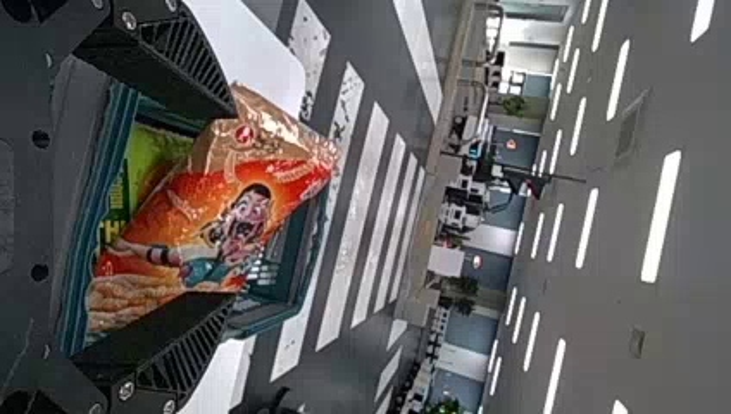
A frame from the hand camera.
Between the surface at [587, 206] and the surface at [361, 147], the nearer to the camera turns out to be the surface at [361, 147].
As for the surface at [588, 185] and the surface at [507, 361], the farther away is the surface at [507, 361].
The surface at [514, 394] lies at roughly 8.19 m from the camera.
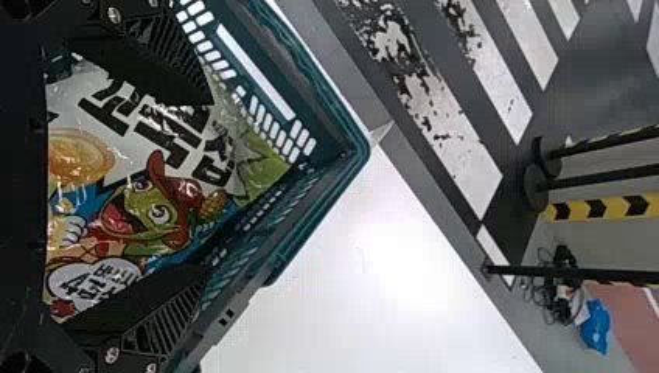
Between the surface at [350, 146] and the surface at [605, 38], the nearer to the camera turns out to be the surface at [350, 146].
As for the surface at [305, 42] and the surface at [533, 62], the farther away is the surface at [533, 62].
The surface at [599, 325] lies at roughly 2.34 m from the camera.
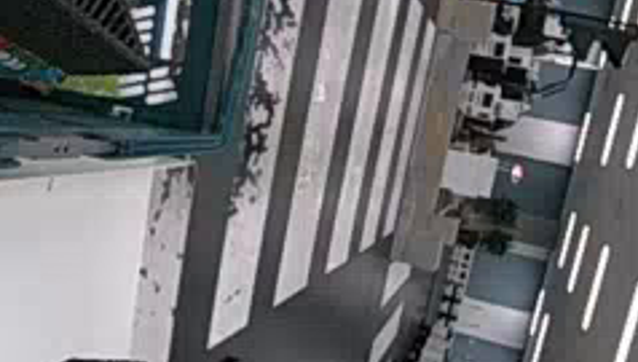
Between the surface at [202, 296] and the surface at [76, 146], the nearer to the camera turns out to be the surface at [76, 146].
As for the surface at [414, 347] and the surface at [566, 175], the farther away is the surface at [566, 175].
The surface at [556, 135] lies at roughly 13.53 m from the camera.
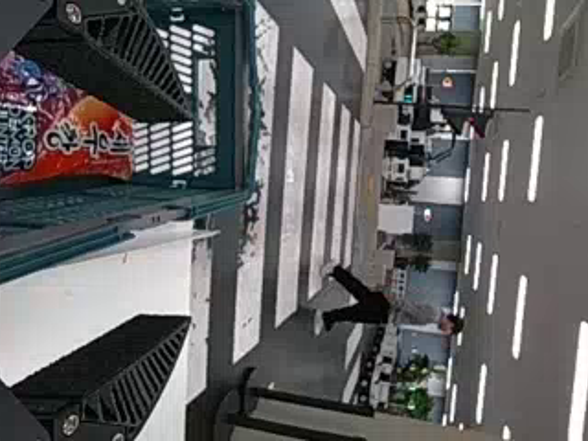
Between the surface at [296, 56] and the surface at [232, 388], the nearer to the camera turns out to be the surface at [232, 388].
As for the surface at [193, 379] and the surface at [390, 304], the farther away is the surface at [390, 304].
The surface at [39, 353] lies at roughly 0.39 m from the camera.
